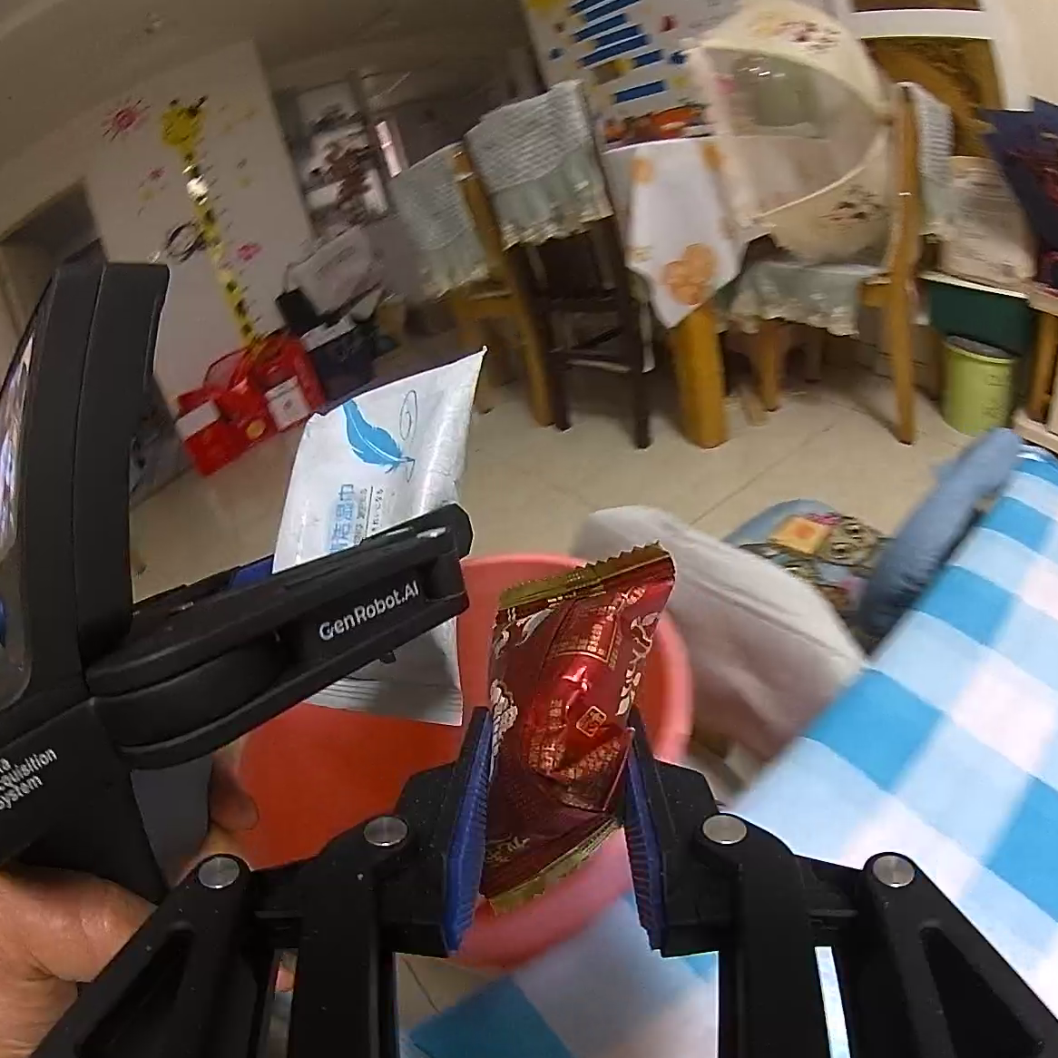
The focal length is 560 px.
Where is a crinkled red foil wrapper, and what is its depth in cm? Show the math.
Position in the image: (573, 711)
Edge pixels: (488, 705), (628, 738)
Size in the image = √((628 − 488)² + (738 − 705)²) = 144 px
Physical size ≈ 3.0 cm
Depth = focal length × physical size ÷ size in the image = 560 × 3.0 ÷ 144 = 11.7 cm
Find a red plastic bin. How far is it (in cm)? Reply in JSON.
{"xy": [340, 781], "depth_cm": 28.2}
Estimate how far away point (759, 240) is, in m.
1.151
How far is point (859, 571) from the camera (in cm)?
57.2
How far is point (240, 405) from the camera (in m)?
2.340
